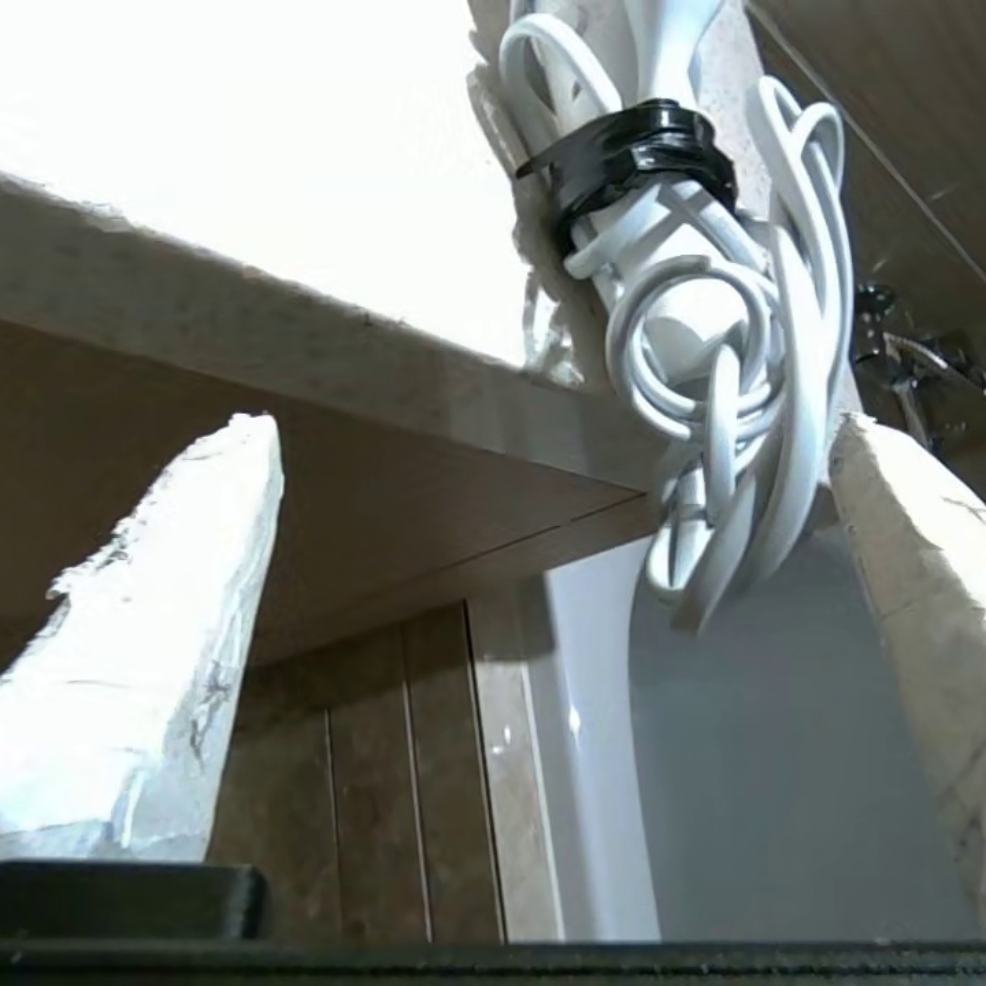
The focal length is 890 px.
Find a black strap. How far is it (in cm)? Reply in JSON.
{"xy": [627, 158], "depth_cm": 19.3}
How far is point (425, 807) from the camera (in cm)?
54.4
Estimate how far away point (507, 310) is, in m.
0.209
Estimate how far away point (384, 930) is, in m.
0.557
